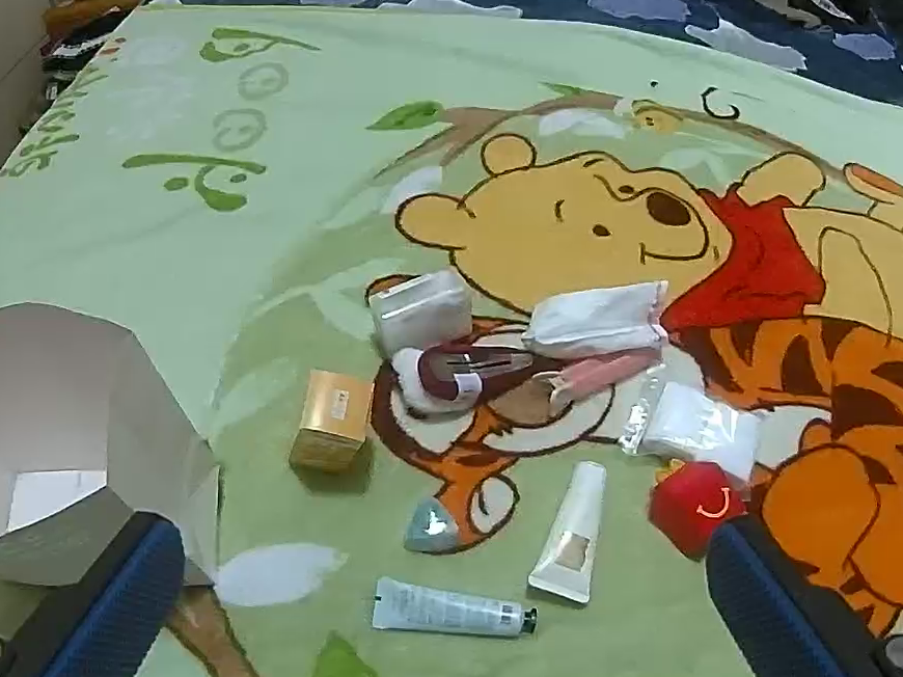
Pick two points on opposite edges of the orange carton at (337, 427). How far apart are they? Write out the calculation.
Real size: about 4.6 cm
Opposite edges: (301, 419), (367, 435)
Size in the image = sqrt((367 - 301)^2 + (435 - 419)^2) = 68 px
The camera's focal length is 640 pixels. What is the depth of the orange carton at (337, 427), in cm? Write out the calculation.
Distance from the camera = focal length * real size / size in the image = 640 * 4.6 / 68 = 43.3 cm
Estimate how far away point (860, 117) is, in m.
0.863
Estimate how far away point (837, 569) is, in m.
0.420
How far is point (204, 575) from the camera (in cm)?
40.7
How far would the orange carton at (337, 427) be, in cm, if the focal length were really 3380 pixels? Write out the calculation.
Distance from the camera = focal length * real size / size in the image = 3380 * 4.6 / 68 = 228.6 cm
